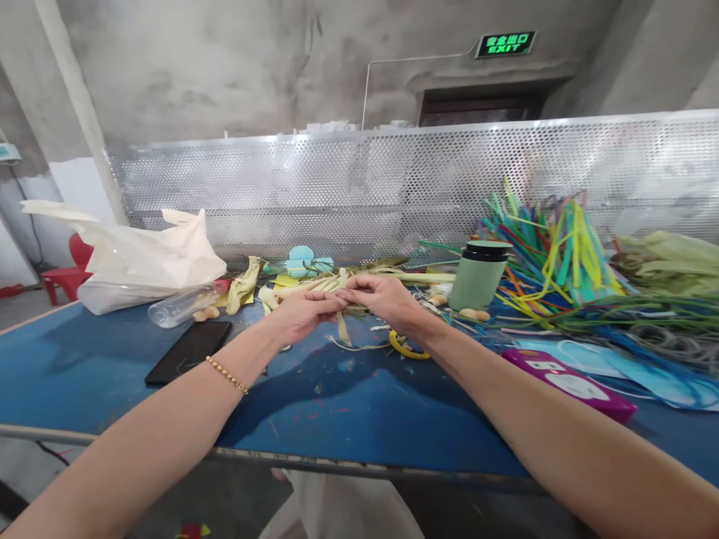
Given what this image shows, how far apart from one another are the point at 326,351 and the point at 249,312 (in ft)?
0.685

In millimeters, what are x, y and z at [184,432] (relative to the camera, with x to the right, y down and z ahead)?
(-155, 198, 172)

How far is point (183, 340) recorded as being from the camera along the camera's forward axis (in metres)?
0.338

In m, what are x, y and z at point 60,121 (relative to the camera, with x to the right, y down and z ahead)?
(-2.209, -1.511, 1.169)

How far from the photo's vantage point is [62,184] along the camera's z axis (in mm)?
1441

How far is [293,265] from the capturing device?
663 millimetres

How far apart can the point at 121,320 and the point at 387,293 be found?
1.733ft

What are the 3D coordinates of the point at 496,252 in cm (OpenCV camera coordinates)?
(22.9, -4.1, 51.8)

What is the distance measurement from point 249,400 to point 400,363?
0.216 m

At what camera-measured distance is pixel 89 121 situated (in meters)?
1.301

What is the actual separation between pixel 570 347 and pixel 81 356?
73.6cm

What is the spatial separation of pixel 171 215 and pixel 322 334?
0.381 m

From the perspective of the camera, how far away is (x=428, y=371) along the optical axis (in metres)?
0.357

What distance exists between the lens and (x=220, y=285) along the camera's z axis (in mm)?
502

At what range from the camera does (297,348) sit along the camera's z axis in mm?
359

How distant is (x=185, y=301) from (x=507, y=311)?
2.236ft

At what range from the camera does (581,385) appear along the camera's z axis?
339 mm

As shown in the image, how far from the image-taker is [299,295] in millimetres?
322
